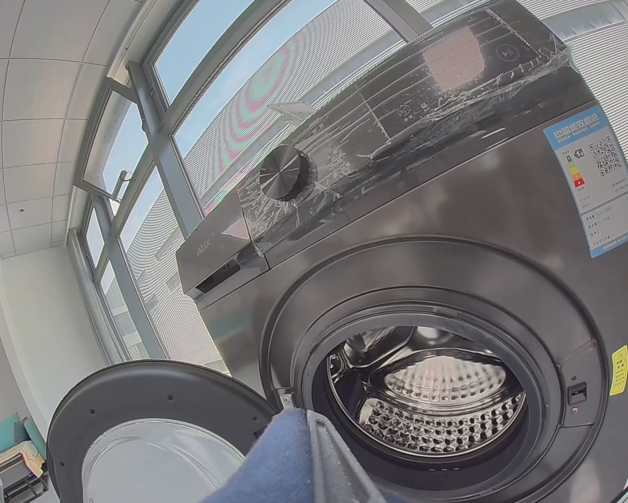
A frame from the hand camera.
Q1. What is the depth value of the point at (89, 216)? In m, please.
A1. 2.62

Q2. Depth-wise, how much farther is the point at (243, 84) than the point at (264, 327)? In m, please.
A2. 0.93

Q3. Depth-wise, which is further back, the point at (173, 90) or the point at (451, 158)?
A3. point at (173, 90)

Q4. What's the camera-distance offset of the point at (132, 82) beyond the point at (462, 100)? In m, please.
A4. 1.34

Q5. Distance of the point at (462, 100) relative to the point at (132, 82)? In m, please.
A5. 2.42

